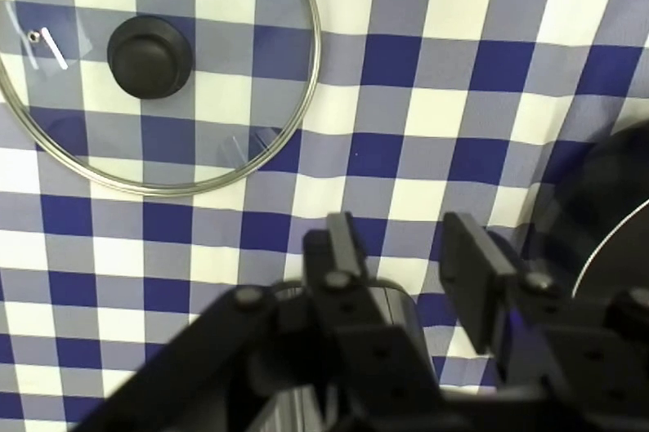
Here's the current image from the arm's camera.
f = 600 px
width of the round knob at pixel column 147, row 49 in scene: 57 mm.
